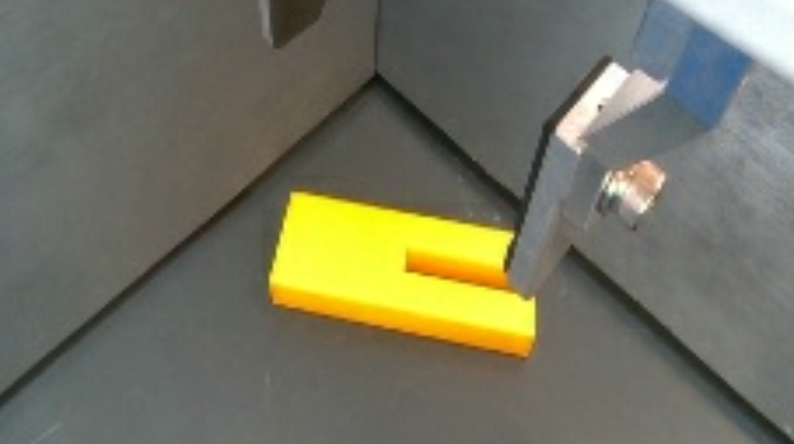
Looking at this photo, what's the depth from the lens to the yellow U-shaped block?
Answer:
around 12.5 inches
